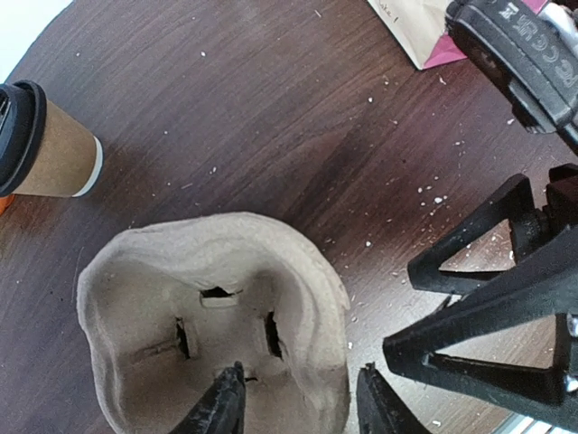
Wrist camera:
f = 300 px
Q1. Distance of the spot at pixel x=349, y=78 from the lens in millimetres?
A1. about 218 mm

Q2. Please report the distance between the lens and the spot at pixel x=341, y=400. Give it in millimetres.
A2. about 91 mm

Q3. Q: distance between the spot at pixel x=496, y=195 and the spot at pixel x=123, y=273 in millimetres?
A3. about 172 mm

Q4. What depth does the camera see the spot at pixel x=496, y=195 at in millimetres?
A4. about 128 mm

Q5. From where this photo was taken, how far away is the spot at pixel x=179, y=360 in millimetres?
A5. about 130 mm

Q6. Give me the depth of the spot at pixel x=310, y=61. Give it in millimetres.
A6. about 222 mm

